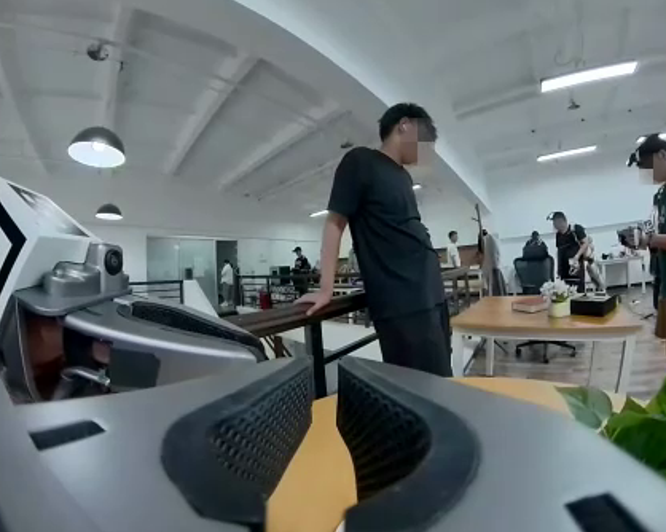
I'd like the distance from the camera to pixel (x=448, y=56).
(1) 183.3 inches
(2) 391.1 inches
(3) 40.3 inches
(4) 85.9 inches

(4) 85.9 inches

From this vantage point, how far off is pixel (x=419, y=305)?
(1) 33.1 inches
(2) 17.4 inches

(1) 33.1 inches

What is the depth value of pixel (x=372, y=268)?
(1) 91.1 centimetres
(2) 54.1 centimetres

(1) 91.1 centimetres

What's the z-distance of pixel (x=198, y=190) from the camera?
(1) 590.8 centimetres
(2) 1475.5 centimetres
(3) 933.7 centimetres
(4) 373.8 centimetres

(1) 590.8 centimetres

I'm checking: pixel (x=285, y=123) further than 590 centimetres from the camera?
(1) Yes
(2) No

(2) No

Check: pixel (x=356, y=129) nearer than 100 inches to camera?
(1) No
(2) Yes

(1) No

